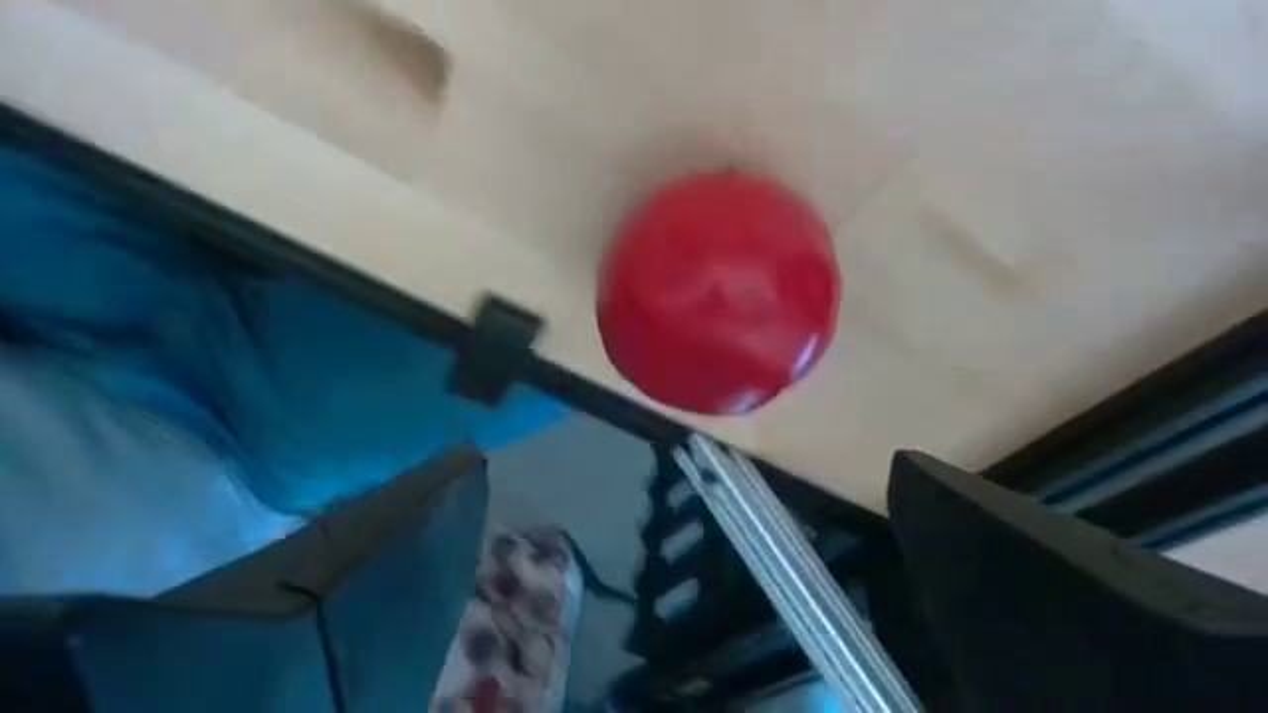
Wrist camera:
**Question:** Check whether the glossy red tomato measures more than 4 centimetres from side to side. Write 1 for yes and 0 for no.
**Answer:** 1

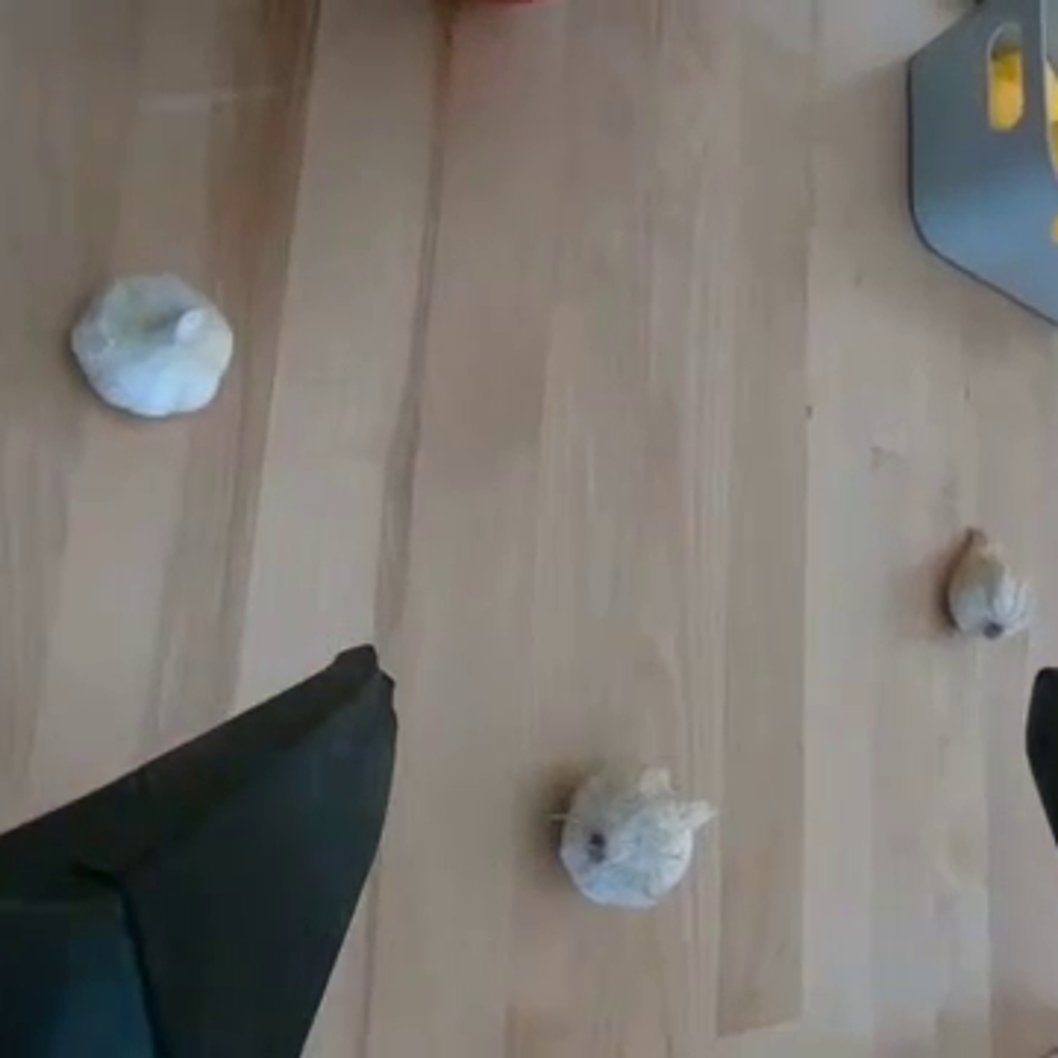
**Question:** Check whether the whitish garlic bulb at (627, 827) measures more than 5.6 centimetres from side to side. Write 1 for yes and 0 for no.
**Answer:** 0

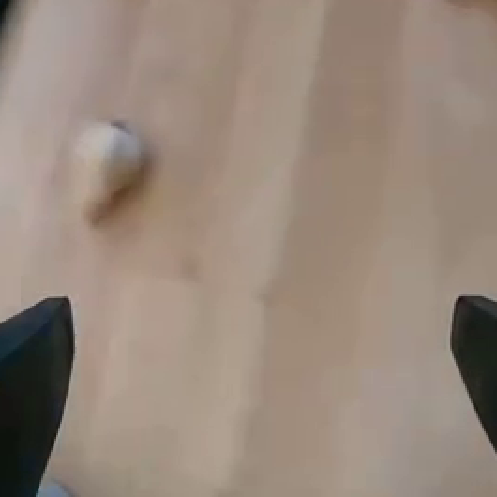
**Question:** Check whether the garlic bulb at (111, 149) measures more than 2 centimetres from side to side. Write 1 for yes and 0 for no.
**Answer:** 1

